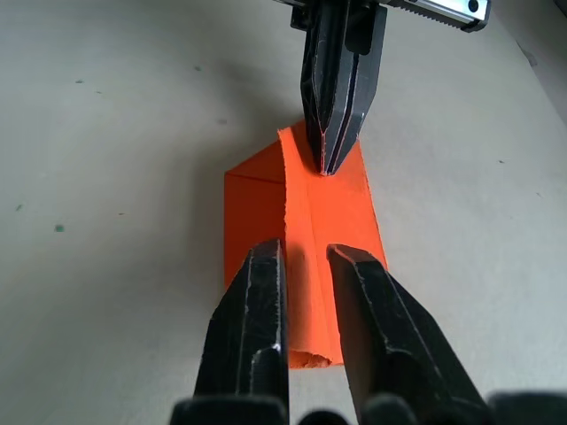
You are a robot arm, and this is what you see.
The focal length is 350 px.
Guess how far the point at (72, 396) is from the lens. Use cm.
The camera is 9.3 centimetres from the point at (72, 396).
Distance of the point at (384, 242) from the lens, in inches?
About 6.3 inches.
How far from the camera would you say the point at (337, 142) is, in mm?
154 millimetres from the camera.
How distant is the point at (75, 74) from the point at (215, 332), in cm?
Approximately 14.1 centimetres.
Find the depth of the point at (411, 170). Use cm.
Looks like 19.2 centimetres.
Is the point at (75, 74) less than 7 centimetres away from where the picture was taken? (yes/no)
No
